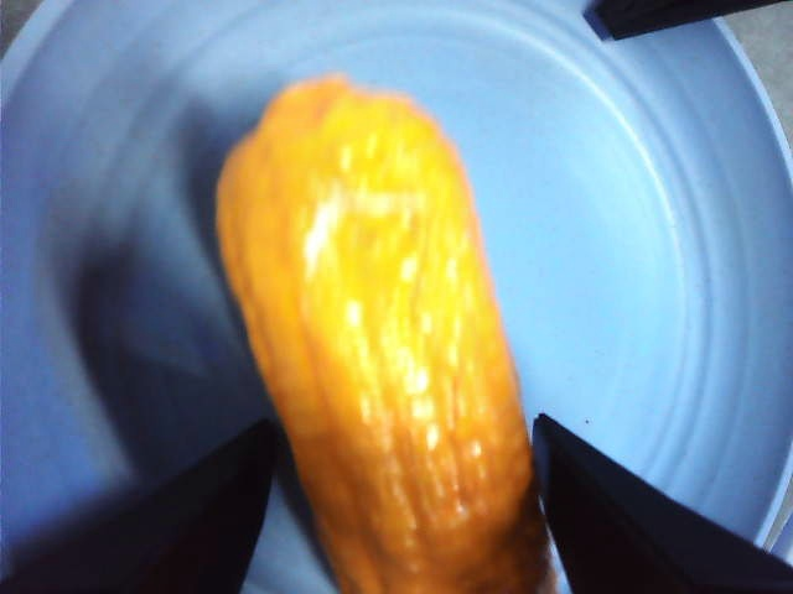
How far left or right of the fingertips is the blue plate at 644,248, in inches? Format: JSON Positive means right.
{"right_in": 3}

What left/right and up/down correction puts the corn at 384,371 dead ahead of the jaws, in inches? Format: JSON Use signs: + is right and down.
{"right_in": 0, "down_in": -1}

